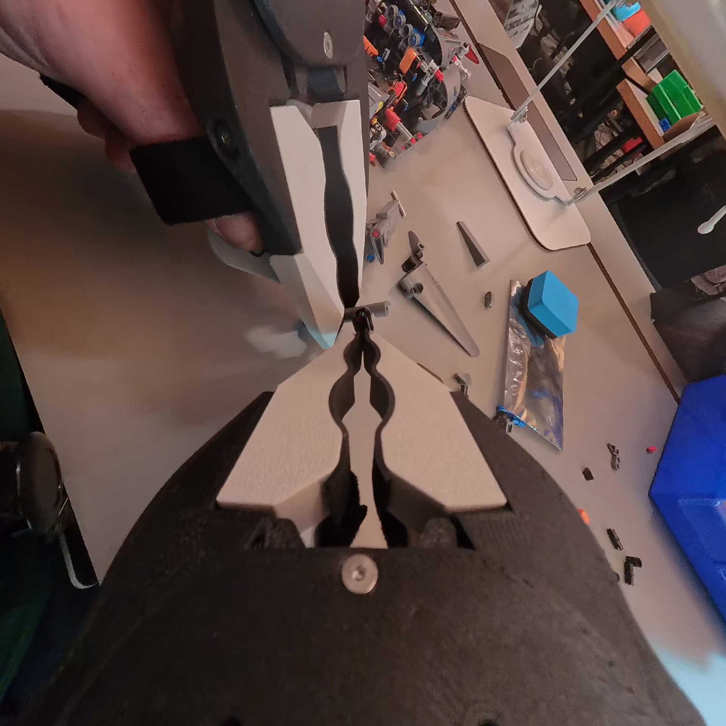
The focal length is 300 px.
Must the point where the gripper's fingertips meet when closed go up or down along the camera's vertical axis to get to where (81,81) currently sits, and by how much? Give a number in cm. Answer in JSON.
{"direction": "up", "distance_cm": 6.3}

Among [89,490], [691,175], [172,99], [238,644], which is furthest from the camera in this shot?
[691,175]

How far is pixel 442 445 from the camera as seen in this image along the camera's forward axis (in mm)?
77

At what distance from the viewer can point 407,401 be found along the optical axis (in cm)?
9.1

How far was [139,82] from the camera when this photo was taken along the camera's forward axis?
0.084 m

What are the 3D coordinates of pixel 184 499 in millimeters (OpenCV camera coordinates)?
(-38, 29, 64)

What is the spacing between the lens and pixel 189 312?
0.150 metres

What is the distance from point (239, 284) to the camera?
16.7cm

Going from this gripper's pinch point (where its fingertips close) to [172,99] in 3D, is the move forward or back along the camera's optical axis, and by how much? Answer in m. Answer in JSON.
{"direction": "back", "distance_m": 0.065}

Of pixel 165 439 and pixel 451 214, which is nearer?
pixel 165 439

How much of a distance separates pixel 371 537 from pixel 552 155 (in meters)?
0.610

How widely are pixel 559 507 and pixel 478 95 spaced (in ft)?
1.776

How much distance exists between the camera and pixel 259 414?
85 mm

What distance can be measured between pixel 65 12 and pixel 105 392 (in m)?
0.115

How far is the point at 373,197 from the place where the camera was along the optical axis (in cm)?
24.5

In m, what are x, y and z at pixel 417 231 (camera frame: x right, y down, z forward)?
(0.046, -0.111, 0.258)

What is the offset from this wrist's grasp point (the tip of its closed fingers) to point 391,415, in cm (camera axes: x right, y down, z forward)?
(0.8, 3.0, -6.4)

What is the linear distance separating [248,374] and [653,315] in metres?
0.607

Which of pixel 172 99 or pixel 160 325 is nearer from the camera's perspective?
pixel 172 99

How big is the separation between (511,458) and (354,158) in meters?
0.135

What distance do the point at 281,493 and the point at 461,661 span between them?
0.041 m

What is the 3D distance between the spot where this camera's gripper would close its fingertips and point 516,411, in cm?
15.2

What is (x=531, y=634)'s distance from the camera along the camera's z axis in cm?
4.3

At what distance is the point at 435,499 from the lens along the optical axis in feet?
0.212

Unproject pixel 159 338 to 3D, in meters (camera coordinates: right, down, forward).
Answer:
(-0.094, -0.011, 0.140)

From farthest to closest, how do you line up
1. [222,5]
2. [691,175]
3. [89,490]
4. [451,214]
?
1. [691,175]
2. [451,214]
3. [89,490]
4. [222,5]

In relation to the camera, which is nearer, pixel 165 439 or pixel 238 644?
pixel 238 644
